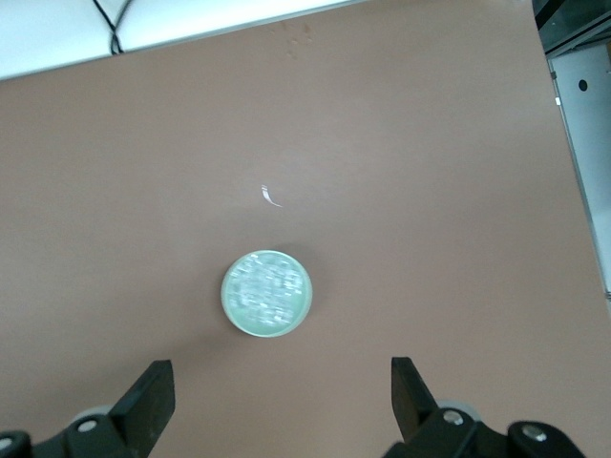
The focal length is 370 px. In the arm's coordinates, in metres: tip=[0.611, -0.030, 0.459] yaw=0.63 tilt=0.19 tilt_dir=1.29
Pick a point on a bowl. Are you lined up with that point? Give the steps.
Bowl: at (266, 293)
Going straight down, the gripper lands at: (258, 267)
Gap right in the picture ~ 0.012 m
Gap up in the picture ~ -0.042 m
Picture right, in the arm's axes = (cos(yaw), sin(yaw)) = (cos(0.63), sin(0.63)) = (0.808, 0.589)
Picture up, in the arm's axes = (-sin(yaw), cos(yaw)) = (-0.589, 0.808)
Move = gap right * picture right + gap up * picture up = 0.012 * (0.808, 0.589) + (-0.042) * (-0.589, 0.808) = (0.034, -0.027) m
Goal = tip + move = (0.611, -0.030) + (0.034, -0.027) = (0.645, -0.057) m
Length of the move = sqrt(0.034**2 + (-0.027)**2) = 0.043 m
Lined up (within 0.02 m)? 0.043 >= 0.02, so no
